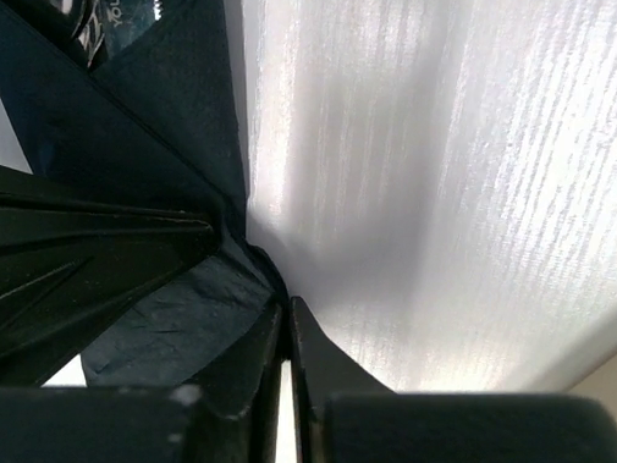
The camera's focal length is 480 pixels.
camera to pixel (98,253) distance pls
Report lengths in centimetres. About 11.7 centimeters
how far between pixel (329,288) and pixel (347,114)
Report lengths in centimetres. About 5.3 centimeters
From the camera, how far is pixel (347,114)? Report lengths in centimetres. About 12.3 centimeters
